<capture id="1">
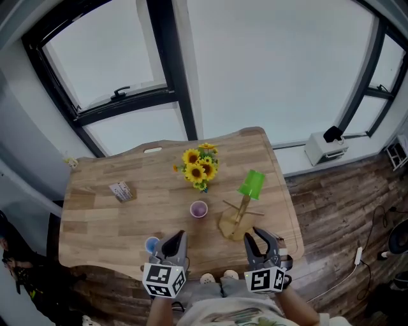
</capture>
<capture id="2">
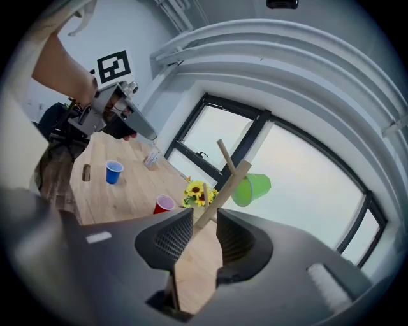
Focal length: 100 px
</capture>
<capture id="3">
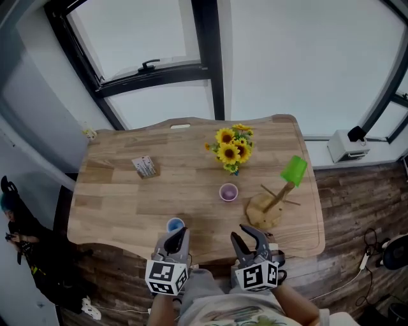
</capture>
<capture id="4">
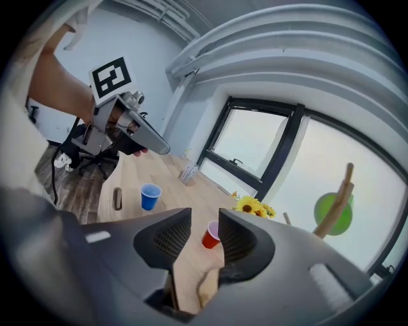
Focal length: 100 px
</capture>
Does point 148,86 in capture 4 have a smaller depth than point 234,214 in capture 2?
No

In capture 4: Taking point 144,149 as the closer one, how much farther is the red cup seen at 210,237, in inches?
2.1 in

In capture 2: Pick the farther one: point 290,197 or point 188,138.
Point 188,138

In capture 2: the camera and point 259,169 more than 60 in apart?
No

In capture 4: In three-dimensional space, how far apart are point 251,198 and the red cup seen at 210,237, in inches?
9.0 in

